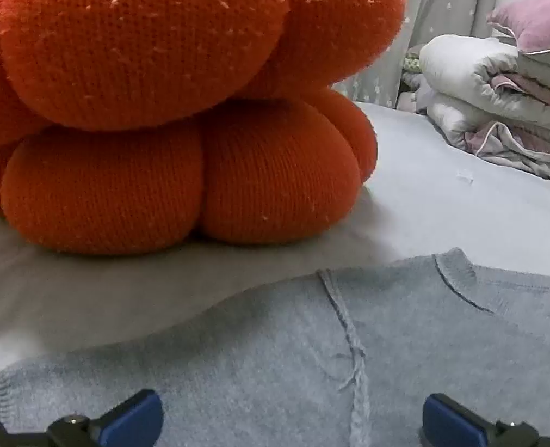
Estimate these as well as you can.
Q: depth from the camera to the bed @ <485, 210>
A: 380 mm.
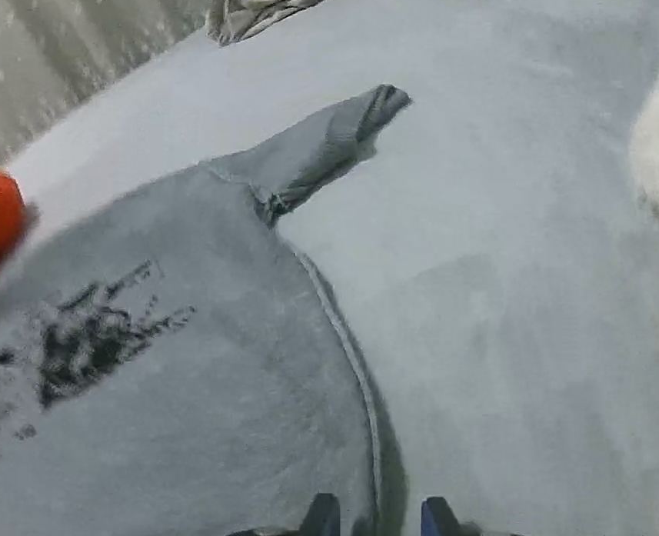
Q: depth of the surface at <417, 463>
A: 167 mm.
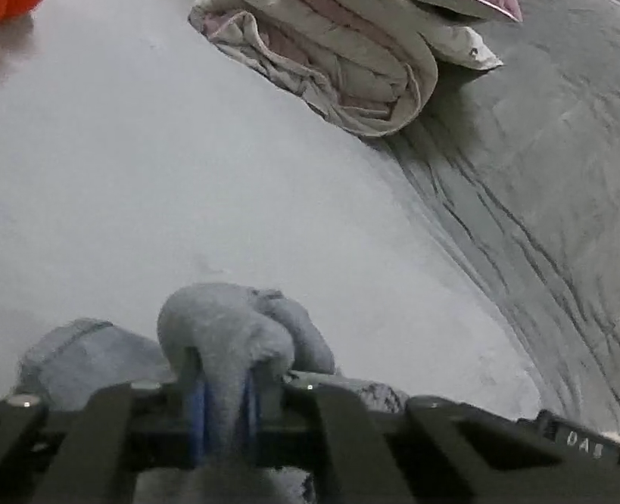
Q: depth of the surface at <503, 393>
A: 616 mm.
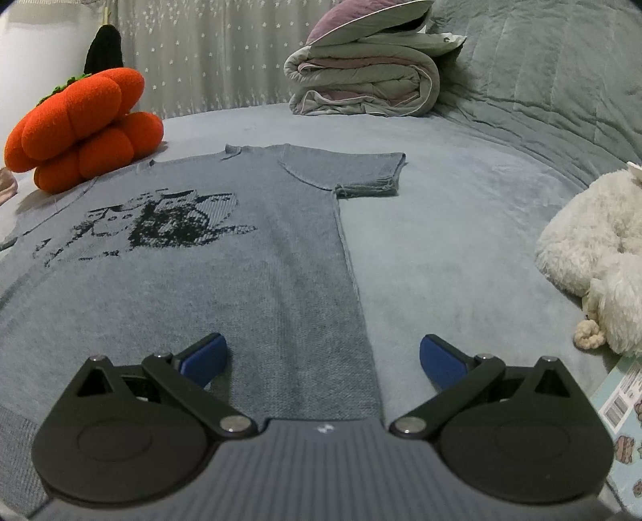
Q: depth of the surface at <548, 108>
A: 390 mm.
